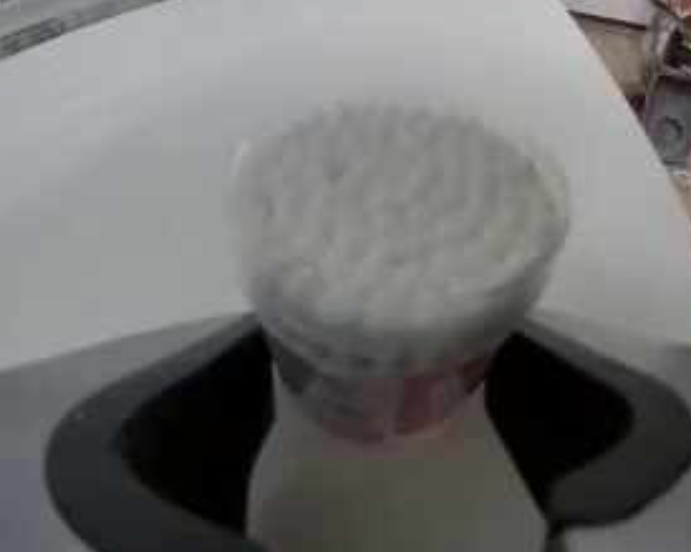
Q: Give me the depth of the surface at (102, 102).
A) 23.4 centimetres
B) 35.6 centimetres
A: A
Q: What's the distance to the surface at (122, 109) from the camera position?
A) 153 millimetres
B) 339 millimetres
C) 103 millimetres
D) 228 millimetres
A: D
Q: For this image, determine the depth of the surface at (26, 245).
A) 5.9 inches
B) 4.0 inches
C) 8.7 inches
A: A
